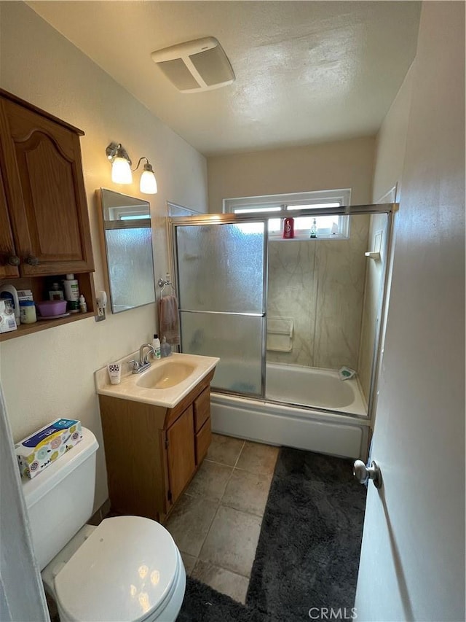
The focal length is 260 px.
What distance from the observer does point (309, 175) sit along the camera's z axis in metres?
2.50

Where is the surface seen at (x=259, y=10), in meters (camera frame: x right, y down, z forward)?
(0.11, -1.26, 1.10)

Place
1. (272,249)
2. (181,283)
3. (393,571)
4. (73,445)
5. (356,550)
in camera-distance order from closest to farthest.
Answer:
(393,571) → (73,445) → (356,550) → (181,283) → (272,249)

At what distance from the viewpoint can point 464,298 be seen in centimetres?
39

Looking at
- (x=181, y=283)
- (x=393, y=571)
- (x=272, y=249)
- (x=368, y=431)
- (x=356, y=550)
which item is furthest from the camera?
(x=272, y=249)

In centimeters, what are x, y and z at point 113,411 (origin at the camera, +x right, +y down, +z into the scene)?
(-68, 58, 149)

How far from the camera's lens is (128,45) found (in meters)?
1.27

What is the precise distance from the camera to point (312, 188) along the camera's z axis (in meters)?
2.52

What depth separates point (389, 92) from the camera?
65.1 inches

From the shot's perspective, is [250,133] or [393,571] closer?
[393,571]

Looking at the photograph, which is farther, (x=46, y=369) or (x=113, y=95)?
(x=113, y=95)

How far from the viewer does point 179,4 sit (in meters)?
1.06

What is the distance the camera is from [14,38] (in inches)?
40.3

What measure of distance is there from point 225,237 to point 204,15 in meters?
1.28

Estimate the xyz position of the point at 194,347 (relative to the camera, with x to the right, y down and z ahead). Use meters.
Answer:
(-0.37, 0.36, 2.55)

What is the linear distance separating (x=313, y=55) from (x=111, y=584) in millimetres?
2472

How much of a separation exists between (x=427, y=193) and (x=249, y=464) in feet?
6.80

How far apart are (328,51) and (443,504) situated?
6.13ft

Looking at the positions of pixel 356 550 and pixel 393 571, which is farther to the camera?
pixel 356 550

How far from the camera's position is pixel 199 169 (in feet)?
8.52

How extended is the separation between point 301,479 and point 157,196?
2339 millimetres

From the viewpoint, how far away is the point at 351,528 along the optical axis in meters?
1.52

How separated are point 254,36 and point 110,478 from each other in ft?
8.18
